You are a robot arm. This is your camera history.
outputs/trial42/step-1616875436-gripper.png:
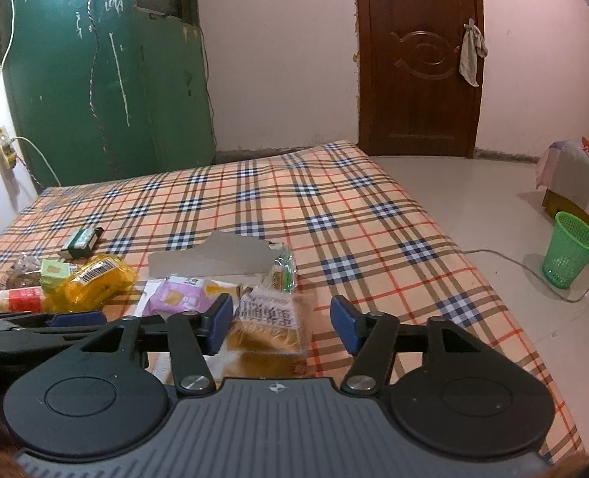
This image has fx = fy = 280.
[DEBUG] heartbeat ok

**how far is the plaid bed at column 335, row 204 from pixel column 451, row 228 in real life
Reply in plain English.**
About 91.7 cm.

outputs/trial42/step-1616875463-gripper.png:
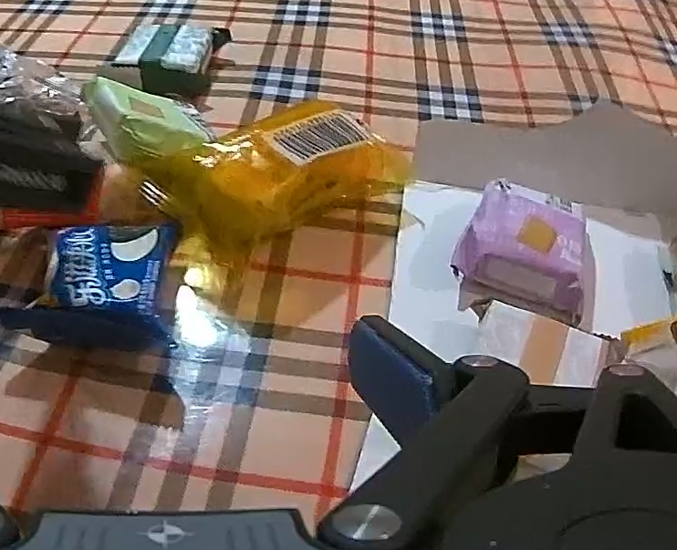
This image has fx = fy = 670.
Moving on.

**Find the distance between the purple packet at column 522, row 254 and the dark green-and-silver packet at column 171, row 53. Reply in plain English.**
The distance is about 22.4 cm.

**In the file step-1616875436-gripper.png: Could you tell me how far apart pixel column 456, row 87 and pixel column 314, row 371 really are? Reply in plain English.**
I'd say 193.1 cm.

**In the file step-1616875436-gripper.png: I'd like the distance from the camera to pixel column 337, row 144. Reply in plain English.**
I'd say 64.8 cm.

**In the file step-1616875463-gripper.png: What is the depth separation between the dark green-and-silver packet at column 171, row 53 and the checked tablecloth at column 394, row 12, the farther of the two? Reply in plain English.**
10.3 cm behind.

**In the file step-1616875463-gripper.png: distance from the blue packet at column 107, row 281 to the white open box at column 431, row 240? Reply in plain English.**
14.2 cm or so.

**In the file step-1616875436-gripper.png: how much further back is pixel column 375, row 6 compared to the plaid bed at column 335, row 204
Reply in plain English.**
Roughly 69.4 cm.

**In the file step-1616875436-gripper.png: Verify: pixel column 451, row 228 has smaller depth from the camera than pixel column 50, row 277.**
no

